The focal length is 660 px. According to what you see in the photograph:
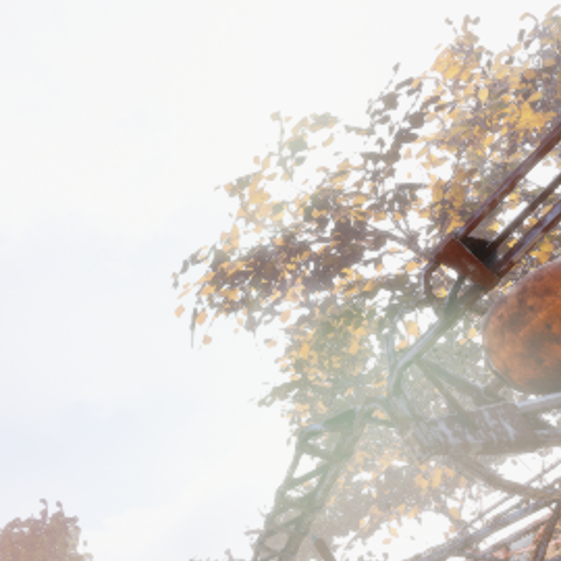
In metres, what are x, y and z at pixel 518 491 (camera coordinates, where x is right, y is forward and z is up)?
(0.89, 2.53, -0.79)

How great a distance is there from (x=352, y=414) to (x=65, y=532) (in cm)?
6004

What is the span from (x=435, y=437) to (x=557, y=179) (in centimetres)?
83

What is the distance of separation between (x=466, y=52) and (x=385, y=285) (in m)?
27.5

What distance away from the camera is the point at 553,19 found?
4207 cm

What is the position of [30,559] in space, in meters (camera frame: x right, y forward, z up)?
(-20.03, 52.87, -22.27)

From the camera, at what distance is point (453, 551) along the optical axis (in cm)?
416

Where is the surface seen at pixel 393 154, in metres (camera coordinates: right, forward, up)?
(5.24, 31.01, 5.87)

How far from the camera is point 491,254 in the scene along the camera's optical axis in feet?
6.73

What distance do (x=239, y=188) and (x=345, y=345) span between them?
3013 cm

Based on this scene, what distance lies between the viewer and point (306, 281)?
32.4 meters

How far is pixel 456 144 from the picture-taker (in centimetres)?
3903

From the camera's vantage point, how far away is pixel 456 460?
8.30 ft

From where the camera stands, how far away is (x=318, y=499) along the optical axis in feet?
9.11

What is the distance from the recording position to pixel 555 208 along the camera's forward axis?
5.88ft

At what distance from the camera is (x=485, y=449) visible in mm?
2100

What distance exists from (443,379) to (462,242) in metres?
1.23
